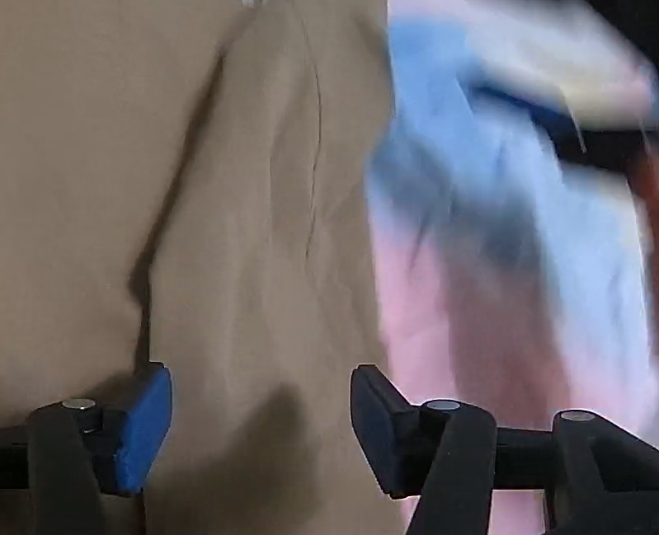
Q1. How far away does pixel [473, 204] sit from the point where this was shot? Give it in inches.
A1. That's 16.1 in.

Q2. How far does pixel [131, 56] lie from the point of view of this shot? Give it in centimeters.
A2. I'd say 25.2 cm.

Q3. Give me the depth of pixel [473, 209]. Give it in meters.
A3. Roughly 0.405 m.

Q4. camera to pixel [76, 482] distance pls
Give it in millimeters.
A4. Looks like 77 mm.

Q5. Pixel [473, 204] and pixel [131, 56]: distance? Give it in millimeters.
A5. My estimate is 246 mm.

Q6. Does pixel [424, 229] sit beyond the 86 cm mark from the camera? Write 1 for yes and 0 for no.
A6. 0

